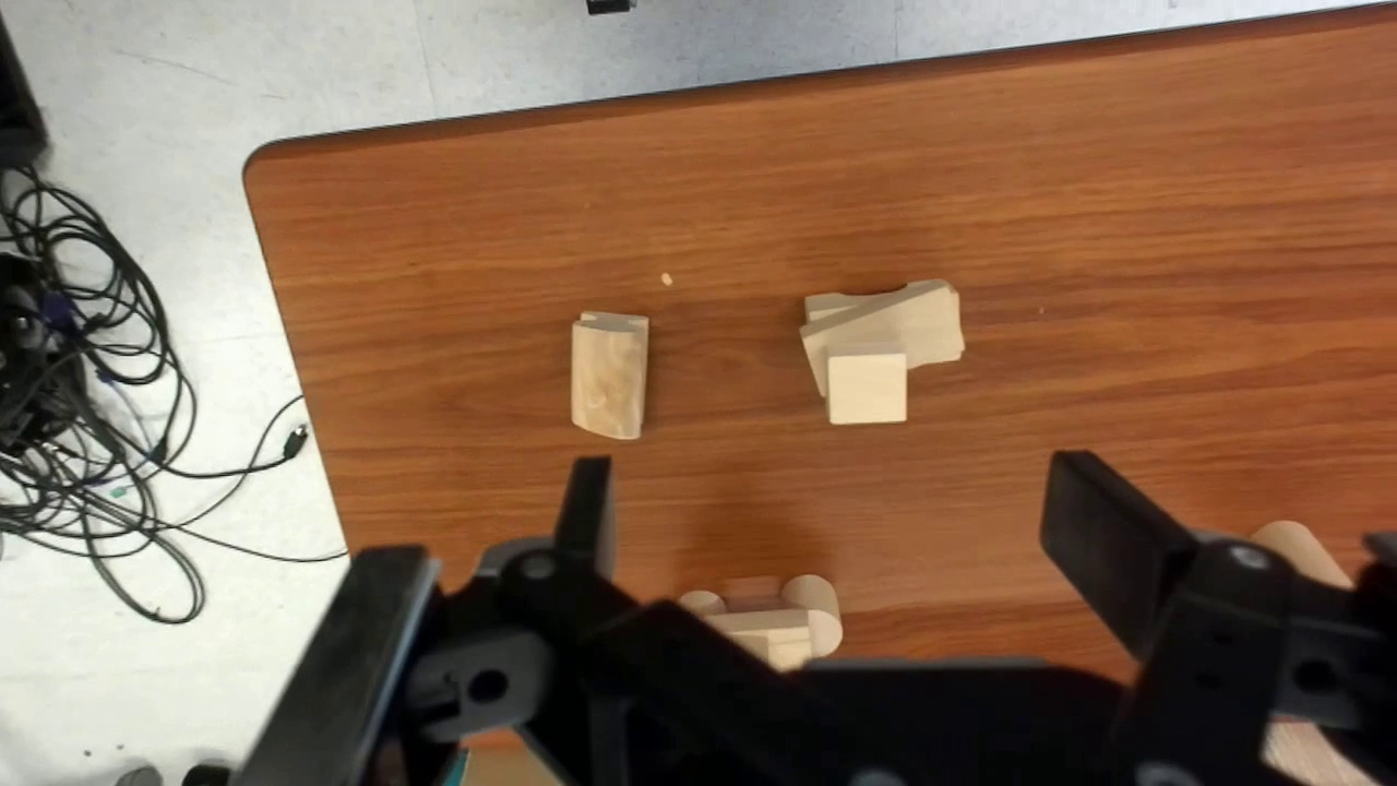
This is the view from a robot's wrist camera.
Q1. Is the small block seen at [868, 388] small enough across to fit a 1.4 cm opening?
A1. No

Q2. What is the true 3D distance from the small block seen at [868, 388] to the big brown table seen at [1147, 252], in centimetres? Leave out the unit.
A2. 14

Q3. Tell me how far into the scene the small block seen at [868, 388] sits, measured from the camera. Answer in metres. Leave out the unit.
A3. 0.34

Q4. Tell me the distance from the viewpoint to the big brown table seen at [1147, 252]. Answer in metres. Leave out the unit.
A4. 0.36

